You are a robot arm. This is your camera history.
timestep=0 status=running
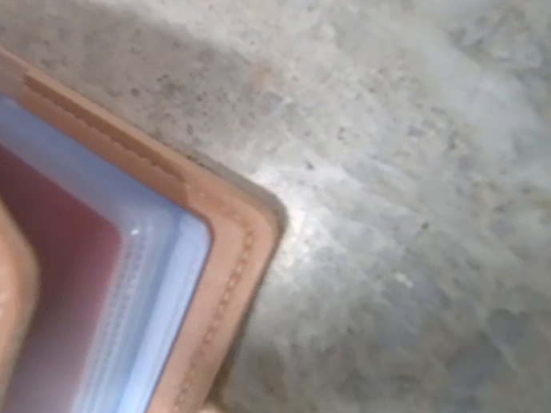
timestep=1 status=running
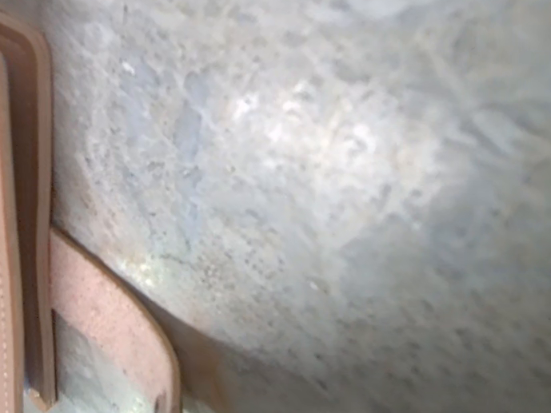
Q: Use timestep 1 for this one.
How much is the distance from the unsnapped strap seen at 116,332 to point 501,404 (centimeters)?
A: I get 7.1 centimetres.
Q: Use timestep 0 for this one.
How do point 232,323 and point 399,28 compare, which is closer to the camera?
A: It's point 399,28.
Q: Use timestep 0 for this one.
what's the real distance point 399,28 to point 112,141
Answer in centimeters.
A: Approximately 5.3 centimetres.
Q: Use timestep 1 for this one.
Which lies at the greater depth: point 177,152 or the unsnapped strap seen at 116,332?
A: The unsnapped strap seen at 116,332 is further away.
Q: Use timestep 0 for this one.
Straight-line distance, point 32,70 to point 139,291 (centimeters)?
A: Looks like 4.8 centimetres.
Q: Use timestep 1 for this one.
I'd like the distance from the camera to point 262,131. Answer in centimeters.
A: It's roughly 7.6 centimetres from the lens.
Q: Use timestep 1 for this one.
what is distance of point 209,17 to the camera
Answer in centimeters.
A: 7.3 centimetres.
